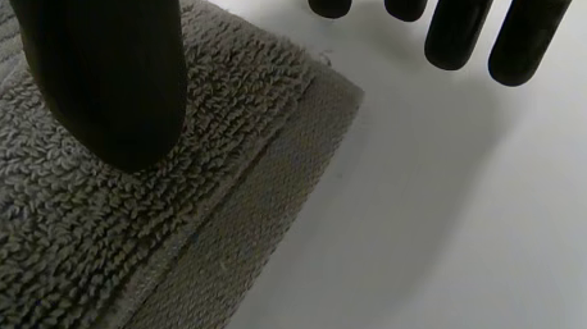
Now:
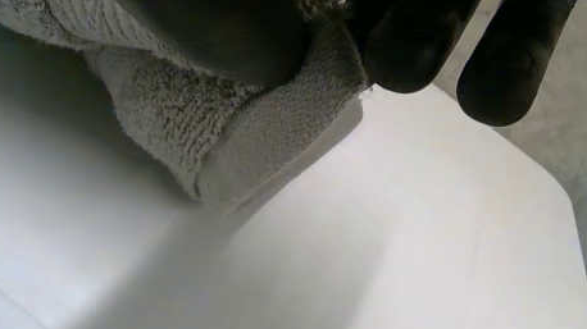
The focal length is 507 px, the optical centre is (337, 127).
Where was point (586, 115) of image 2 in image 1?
out of view
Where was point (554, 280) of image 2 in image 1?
out of view
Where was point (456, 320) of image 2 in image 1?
out of view
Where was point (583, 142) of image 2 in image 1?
out of view
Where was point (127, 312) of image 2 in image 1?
out of view
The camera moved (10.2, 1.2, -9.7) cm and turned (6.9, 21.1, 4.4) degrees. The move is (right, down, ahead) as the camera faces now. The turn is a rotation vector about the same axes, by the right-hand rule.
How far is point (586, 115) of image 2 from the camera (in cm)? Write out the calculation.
In image 1: out of view, so can't triangulate
Depth: about 62.3 cm
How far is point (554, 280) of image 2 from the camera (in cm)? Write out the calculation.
In image 1: out of view, so can't triangulate
Depth: about 43.3 cm
